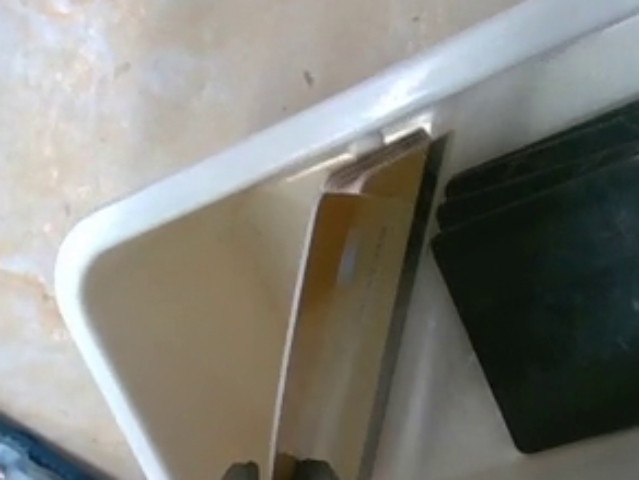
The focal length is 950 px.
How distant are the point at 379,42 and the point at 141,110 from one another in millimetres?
59

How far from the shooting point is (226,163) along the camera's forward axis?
0.500 feet

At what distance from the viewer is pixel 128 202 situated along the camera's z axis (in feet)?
0.528

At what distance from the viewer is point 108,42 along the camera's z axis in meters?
0.225

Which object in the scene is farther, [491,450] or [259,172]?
[491,450]

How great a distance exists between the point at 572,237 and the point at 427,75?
0.076 metres

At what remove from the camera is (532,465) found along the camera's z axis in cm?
20.8

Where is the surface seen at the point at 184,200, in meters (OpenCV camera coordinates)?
(-0.022, -0.006, 0.156)

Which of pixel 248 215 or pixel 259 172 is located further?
pixel 248 215

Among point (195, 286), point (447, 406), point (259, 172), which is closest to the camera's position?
point (259, 172)

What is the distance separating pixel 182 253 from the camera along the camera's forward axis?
0.199 meters

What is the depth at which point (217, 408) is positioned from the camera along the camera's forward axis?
0.636ft

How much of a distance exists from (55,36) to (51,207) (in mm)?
42

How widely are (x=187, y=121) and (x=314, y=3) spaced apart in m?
0.040

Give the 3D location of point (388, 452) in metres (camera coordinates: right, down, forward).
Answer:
(0.016, 0.050, 0.221)

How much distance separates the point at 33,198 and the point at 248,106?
63mm

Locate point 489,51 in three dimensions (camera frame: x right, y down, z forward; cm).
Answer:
(2.3, -2.5, 13.3)

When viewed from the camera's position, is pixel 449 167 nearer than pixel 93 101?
Yes

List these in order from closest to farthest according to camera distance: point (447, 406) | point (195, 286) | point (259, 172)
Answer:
point (259, 172), point (195, 286), point (447, 406)

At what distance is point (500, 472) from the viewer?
21.2cm

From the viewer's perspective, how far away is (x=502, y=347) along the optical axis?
210 millimetres

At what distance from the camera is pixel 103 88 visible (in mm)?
228
